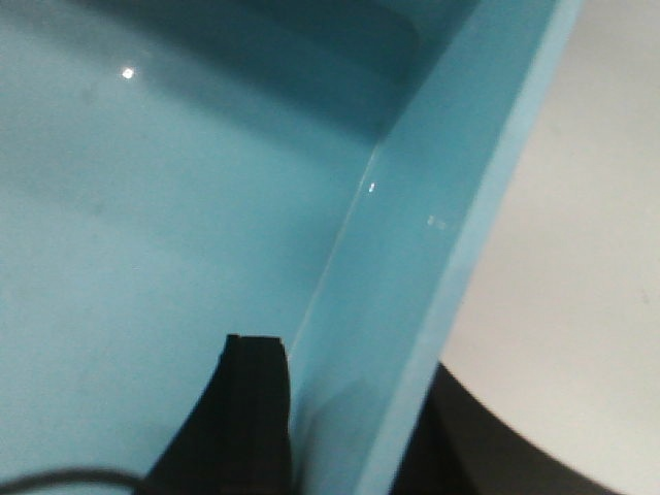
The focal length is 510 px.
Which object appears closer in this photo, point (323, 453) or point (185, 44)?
point (323, 453)

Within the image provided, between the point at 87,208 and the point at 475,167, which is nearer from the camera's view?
the point at 475,167

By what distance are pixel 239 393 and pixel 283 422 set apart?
10mm

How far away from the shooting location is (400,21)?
6.97 inches

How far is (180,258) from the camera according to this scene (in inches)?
6.77

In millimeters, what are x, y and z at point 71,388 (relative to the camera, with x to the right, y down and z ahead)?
(-82, 50, 165)

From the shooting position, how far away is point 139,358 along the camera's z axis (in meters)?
0.167

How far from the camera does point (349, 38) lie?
0.180 metres

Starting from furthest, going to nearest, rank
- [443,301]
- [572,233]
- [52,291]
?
1. [572,233]
2. [52,291]
3. [443,301]

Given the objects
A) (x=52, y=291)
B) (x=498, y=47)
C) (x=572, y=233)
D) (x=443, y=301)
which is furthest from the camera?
(x=572, y=233)

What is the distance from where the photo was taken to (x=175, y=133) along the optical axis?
6.87 inches

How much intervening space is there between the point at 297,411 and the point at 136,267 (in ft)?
0.247

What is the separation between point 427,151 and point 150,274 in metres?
0.102

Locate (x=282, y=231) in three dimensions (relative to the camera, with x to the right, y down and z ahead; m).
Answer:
(-0.016, 0.000, 0.176)

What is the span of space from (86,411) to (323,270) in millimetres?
88

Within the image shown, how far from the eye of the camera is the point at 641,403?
223 mm

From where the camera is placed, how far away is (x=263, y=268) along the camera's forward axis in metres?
0.174

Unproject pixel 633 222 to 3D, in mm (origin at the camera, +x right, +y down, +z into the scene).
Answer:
(135, -4, 229)

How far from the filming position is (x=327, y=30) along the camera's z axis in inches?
7.06

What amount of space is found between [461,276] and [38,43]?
16.3cm

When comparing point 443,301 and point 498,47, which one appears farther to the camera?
point 498,47

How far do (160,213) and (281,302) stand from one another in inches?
1.99

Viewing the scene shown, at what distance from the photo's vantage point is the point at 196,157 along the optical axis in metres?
0.175
